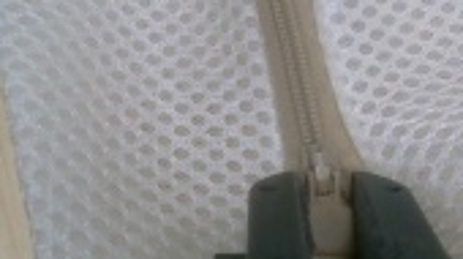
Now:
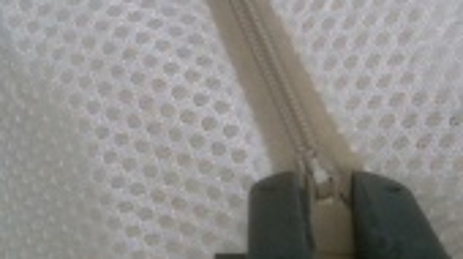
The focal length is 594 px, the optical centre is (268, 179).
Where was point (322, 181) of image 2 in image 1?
moved
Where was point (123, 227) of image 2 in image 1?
moved
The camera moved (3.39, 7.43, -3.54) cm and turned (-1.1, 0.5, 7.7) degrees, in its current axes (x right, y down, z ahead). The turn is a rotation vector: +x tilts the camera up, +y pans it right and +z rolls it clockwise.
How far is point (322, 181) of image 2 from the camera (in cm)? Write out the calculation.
Match in image 1: it moved, so can't triangulate
Depth by eye ≈ 9.8 cm
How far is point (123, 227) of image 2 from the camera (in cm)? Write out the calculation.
Match in image 1: it moved, so can't triangulate
Depth by eye ≈ 10.2 cm
